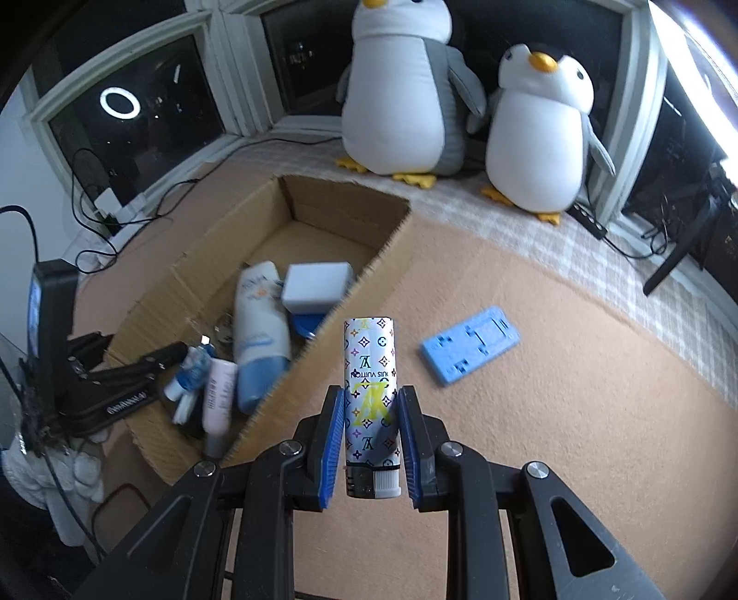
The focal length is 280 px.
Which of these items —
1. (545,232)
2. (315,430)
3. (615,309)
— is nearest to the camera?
(315,430)

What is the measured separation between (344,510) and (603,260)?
357mm

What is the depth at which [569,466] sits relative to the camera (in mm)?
149

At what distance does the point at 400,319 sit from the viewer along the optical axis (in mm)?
228

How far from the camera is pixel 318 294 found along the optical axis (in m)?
0.195

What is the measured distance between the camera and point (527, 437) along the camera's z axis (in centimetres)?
16.7

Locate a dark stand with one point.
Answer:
(683, 249)

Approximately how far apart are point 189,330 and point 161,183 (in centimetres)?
44.8

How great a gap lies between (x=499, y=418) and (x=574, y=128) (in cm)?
28.5

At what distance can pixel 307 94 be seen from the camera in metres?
0.455

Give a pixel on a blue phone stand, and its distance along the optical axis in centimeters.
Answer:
(470, 344), 20.3 centimeters

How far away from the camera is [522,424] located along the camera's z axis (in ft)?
0.566

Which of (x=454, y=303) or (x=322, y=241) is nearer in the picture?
(x=454, y=303)

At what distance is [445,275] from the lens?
0.811 ft

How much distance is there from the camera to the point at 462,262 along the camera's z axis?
0.832ft

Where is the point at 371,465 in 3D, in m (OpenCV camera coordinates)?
(0.001, 0.058, 0.105)

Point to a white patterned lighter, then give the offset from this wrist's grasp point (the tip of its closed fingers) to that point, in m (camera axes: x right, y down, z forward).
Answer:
[370,378], offset (-0.001, -0.013, -0.013)

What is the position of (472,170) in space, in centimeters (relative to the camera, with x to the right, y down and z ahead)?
(14.6, -21.4, 34.7)

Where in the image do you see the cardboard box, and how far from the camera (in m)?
(370, 277), 0.176 m

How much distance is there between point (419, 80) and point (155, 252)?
1.396ft

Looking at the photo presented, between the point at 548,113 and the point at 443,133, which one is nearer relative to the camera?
the point at 548,113
